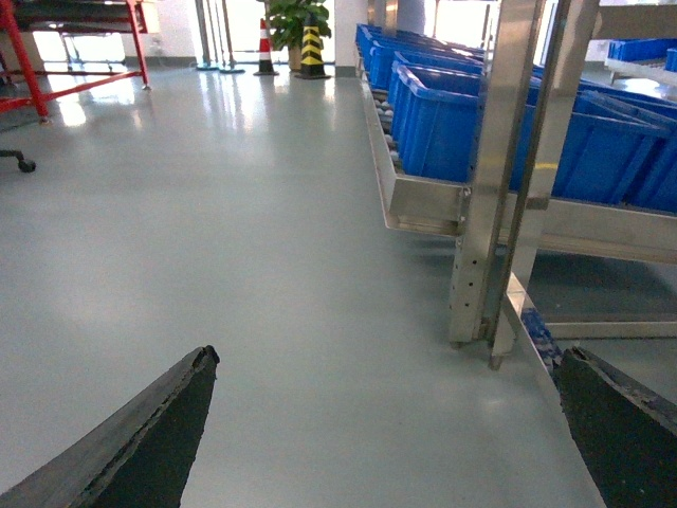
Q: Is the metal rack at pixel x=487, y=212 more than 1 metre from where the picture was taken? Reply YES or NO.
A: NO
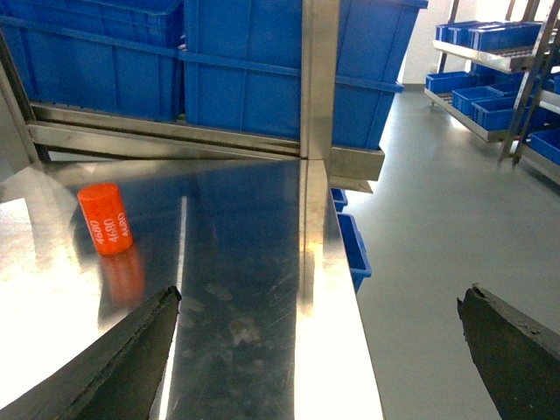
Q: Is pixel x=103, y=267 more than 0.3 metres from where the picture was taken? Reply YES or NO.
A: YES
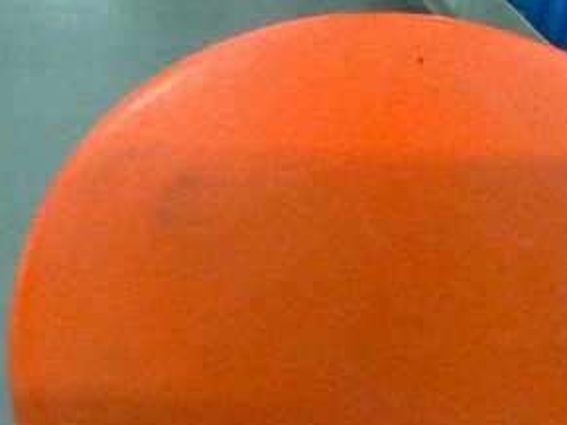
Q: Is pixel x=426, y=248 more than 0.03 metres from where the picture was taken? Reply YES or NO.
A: YES
